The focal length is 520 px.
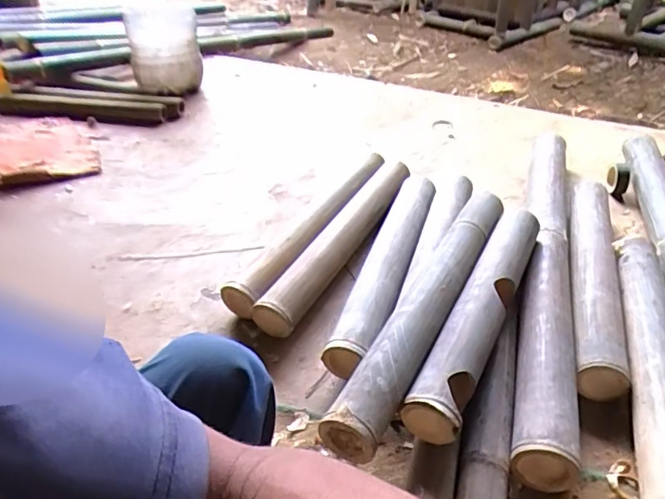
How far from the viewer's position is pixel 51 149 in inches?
57.03

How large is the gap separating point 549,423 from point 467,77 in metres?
2.084

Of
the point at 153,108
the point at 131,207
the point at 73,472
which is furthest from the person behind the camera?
the point at 153,108

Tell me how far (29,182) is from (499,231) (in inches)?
45.33

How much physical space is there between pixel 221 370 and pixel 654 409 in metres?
0.589

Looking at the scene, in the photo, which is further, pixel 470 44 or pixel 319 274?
pixel 470 44

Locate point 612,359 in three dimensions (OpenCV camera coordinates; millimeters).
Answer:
(401, 158, 752)

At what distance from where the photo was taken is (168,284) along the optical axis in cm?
101.5

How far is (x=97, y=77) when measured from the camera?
1.802 m

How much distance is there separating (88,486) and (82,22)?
2.135m

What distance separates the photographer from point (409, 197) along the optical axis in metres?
1.160

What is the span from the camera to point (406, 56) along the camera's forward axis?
260.7 centimetres

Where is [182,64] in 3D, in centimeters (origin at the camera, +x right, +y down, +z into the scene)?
(-45.4, -56.2, 159.2)

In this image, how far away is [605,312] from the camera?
0.828 m

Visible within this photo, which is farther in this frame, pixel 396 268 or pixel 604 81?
pixel 604 81

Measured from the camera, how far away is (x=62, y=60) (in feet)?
5.857

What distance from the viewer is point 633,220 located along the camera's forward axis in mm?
1127

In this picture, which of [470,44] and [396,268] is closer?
[396,268]

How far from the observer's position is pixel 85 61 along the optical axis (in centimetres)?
178.3

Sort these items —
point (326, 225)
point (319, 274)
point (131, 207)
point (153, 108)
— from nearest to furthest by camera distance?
point (319, 274) → point (326, 225) → point (131, 207) → point (153, 108)

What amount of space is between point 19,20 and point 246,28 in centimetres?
97.1

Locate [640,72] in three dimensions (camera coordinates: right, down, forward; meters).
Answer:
(1.326, -0.763, 2.260)

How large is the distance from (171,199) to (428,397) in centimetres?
87.2
